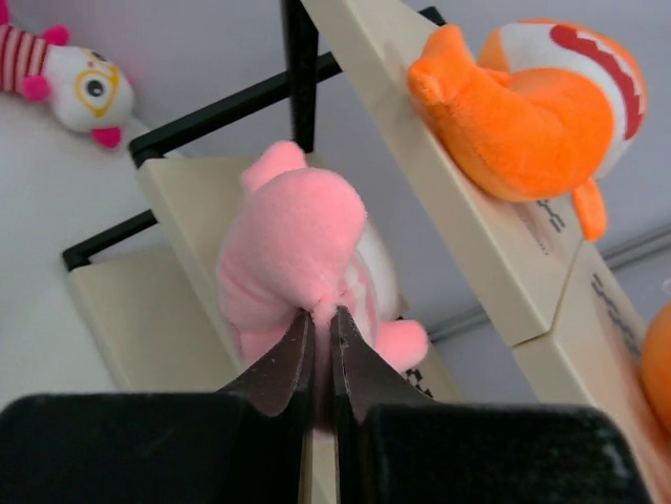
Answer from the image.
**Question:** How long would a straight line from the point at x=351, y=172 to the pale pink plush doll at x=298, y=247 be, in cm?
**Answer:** around 56.8cm

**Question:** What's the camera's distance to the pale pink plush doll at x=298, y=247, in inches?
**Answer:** around 5.4in

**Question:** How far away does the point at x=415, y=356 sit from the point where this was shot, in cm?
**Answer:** around 19.8cm

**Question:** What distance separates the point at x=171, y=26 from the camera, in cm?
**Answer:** around 56.4cm

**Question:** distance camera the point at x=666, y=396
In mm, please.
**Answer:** around 252mm

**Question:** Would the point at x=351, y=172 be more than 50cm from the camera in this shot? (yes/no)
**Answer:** yes

